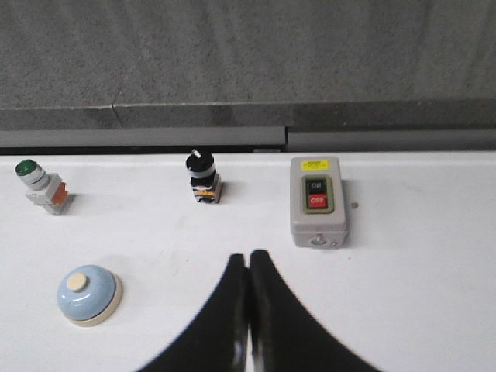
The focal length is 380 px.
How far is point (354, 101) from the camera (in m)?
0.424
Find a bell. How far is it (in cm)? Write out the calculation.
Pixel: (89, 293)
Edge pixels: (64, 278), (113, 312)
Size in the image = √((113 - 64)² + (312 - 278)²) = 60 px
True size ≈ 6.3 cm
Distance from the camera = focal length · true size / size in the image = 380 · 6.3 / 60 = 39.9 cm
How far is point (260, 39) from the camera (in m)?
0.538
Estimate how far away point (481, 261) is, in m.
0.377
